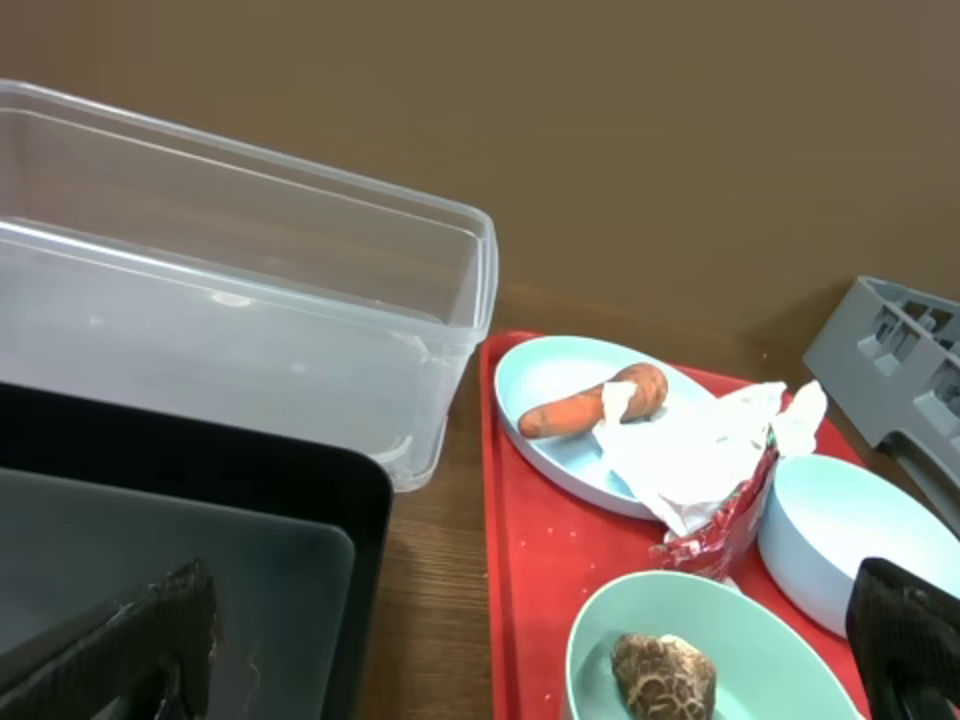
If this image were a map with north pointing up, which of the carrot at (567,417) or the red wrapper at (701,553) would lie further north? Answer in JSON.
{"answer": "the carrot"}
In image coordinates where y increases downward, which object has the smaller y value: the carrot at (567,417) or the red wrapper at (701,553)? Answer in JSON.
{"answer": "the carrot"}
